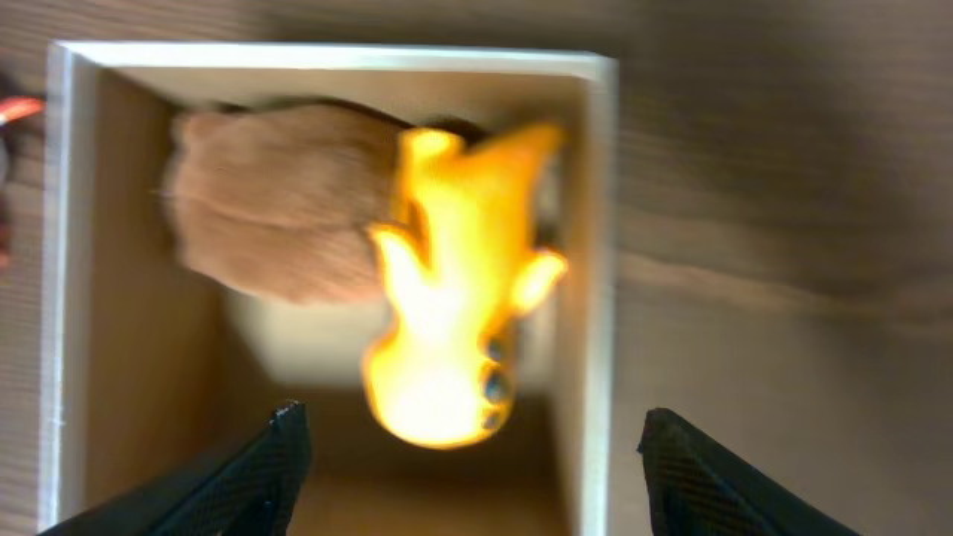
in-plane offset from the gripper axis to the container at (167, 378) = 15.3 centimetres left and 8.0 centimetres down
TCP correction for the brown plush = 7.8 centimetres left and 2.2 centimetres up
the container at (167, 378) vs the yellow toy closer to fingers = The yellow toy
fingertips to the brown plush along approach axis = 11.7 centimetres
